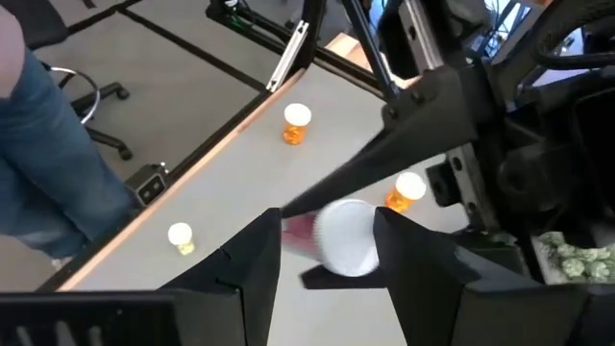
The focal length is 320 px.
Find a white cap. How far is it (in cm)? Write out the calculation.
Pixel: (298, 113)
Edge pixels: (284, 114), (310, 114)
Size in pixels = 310 - 284 = 26 px
Actual size: about 4.4 cm
Depth = focal length * actual size / size in pixels = 320 * 4.4 / 26 = 54.2 cm
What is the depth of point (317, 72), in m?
0.702
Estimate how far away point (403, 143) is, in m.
0.117
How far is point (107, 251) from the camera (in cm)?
42.7
